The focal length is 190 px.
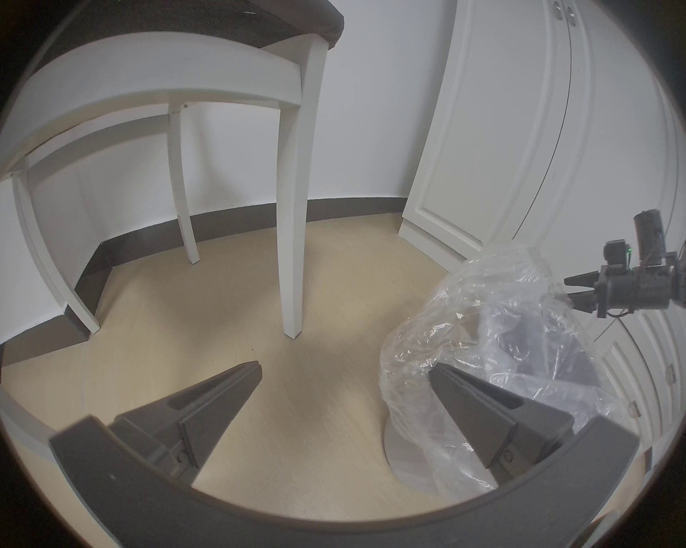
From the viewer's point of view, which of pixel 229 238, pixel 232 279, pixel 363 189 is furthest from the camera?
pixel 363 189

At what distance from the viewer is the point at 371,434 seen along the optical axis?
0.753 ft

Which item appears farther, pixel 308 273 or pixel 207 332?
pixel 308 273

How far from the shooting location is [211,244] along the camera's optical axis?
508 millimetres

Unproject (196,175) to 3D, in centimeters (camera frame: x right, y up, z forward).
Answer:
(-41.4, 28.2, 39.5)

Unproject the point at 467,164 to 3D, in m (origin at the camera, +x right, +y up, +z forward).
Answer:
(0.383, 0.341, 0.449)

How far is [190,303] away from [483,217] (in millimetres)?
814

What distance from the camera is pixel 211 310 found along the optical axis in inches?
13.45

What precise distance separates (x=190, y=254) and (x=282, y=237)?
15.60 inches

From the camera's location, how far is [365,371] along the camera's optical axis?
31.3 cm

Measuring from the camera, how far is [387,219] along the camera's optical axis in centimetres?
91.2

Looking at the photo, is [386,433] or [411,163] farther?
[411,163]

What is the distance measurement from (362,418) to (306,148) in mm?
368

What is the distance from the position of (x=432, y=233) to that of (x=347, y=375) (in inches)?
22.22

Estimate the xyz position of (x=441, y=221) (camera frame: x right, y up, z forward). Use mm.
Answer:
(345, 188, 589)

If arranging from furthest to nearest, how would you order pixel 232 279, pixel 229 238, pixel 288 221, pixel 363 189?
1. pixel 363 189
2. pixel 229 238
3. pixel 232 279
4. pixel 288 221

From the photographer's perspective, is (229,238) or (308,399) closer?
(308,399)

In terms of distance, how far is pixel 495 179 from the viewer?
0.40m

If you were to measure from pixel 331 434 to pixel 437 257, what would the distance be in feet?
2.13

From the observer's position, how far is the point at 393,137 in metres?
0.68

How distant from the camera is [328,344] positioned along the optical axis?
34.3 cm

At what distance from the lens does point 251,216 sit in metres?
0.57

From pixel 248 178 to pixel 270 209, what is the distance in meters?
0.13
